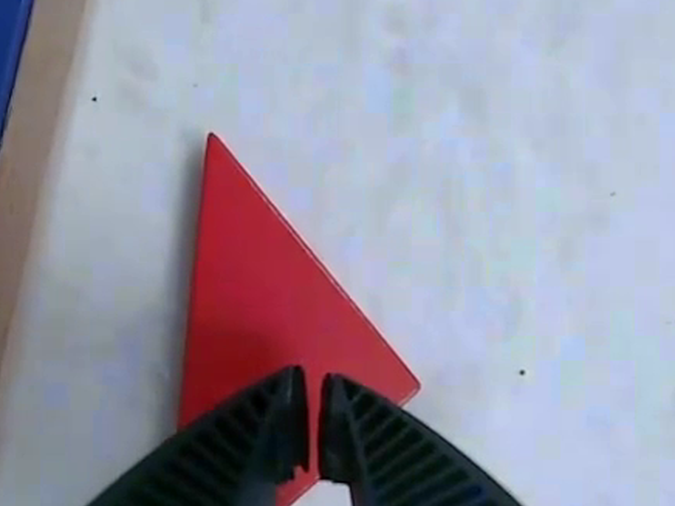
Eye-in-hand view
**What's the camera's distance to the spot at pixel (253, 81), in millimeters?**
154 mm

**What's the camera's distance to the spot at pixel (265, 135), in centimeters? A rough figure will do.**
15 cm

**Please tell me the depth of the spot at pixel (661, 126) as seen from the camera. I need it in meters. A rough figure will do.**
0.17 m

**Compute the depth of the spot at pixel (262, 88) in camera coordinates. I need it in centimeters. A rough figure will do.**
15 cm

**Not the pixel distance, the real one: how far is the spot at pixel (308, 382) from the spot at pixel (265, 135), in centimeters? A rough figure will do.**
5 cm

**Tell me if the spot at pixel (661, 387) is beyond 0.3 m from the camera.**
no

